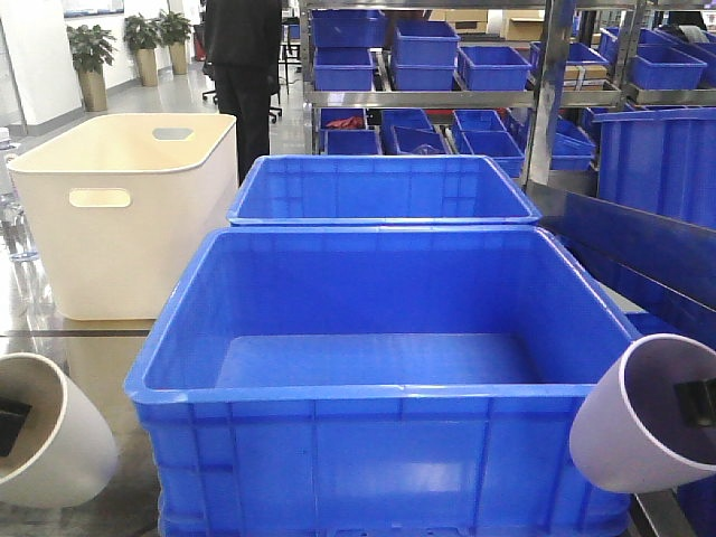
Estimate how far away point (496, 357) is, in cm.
71.7
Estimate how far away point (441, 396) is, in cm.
43.1
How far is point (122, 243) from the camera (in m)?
0.753
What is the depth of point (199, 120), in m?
1.031
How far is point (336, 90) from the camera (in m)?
3.176
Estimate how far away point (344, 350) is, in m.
0.734
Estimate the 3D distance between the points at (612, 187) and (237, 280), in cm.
66.8
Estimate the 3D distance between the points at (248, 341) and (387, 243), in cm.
23.2
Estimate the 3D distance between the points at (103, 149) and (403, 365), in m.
0.692
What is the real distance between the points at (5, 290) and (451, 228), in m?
0.728
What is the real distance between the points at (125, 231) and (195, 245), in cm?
9.2
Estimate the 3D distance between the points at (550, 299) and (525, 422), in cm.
24.9
